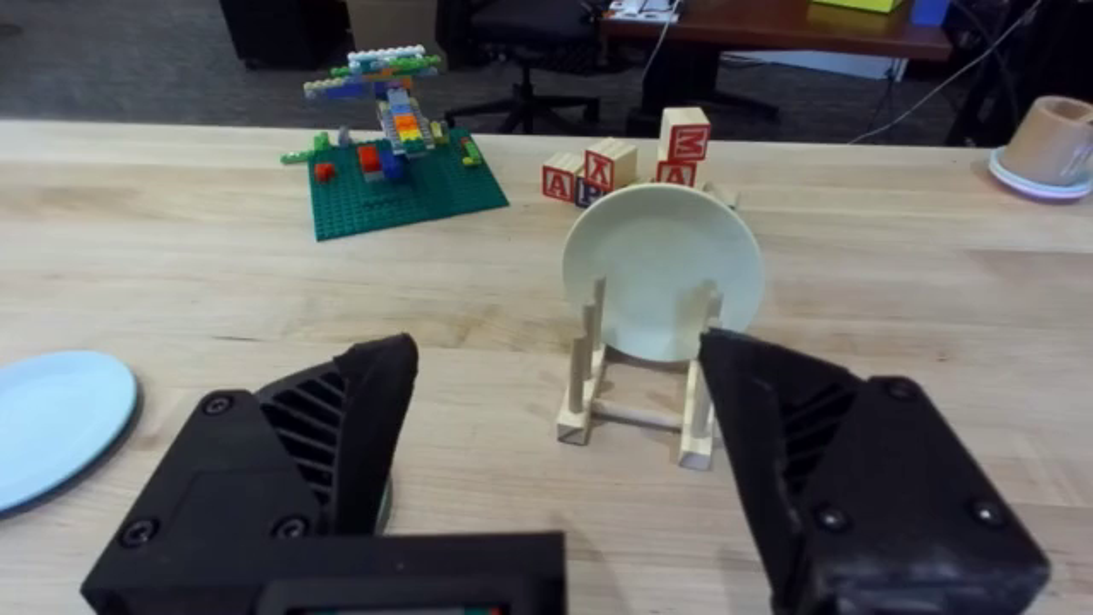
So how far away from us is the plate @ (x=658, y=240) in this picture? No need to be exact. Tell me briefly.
From the lens, the plate @ (x=658, y=240) is about 34 cm away.
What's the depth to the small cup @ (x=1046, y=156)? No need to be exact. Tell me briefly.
Measured from the camera, the small cup @ (x=1046, y=156) is 52 cm away.
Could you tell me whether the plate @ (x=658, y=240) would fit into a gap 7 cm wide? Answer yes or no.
no
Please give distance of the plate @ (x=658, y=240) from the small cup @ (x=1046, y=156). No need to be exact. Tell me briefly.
As the crow flies, the plate @ (x=658, y=240) to the small cup @ (x=1046, y=156) is 41 cm.
